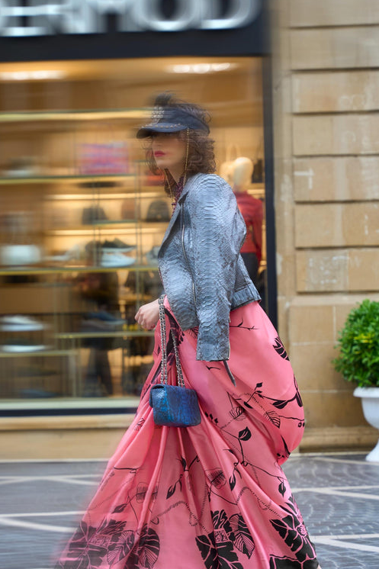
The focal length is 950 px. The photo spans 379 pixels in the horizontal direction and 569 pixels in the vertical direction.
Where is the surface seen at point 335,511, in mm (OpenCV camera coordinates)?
(864, 1338, 5601)

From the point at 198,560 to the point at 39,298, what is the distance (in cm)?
548

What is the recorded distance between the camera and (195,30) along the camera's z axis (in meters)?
8.22

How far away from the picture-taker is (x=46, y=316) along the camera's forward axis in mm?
8620

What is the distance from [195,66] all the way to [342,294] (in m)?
2.38

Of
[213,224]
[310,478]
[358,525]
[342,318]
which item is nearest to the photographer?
[213,224]

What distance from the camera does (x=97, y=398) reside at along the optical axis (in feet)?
27.6

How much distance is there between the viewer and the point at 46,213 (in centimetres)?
864

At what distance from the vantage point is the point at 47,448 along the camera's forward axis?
26.4 feet

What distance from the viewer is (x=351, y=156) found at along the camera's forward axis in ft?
26.5

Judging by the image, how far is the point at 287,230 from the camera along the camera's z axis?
26.5ft

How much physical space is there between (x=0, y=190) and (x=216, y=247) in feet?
18.6

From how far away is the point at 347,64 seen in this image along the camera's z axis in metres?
8.10

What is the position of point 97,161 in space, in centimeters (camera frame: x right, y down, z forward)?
(-84, -112, 869)

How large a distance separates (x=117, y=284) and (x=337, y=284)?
77.6 inches

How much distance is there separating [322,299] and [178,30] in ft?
8.57

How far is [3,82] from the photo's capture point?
8.53 metres

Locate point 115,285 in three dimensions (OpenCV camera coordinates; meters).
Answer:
(-0.67, 0.01, 8.58)

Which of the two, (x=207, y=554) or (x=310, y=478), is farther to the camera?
(x=310, y=478)

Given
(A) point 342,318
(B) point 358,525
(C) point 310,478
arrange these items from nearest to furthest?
1. (B) point 358,525
2. (C) point 310,478
3. (A) point 342,318

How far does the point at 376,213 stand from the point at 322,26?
1.64 meters

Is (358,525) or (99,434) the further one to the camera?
(99,434)

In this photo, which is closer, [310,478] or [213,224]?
[213,224]
